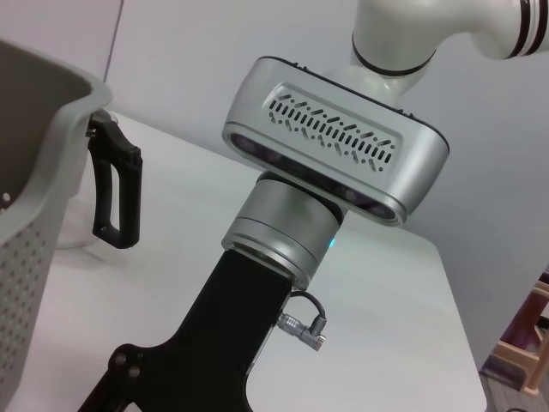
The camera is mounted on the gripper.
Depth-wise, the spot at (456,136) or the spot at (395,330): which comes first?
The spot at (395,330).

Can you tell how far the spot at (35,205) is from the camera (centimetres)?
20.8 centimetres.

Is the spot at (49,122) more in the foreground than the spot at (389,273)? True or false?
True.

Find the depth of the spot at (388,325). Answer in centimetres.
53.9 centimetres.

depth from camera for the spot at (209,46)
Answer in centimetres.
79.3 centimetres.

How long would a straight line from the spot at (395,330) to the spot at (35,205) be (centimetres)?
41.5 centimetres.

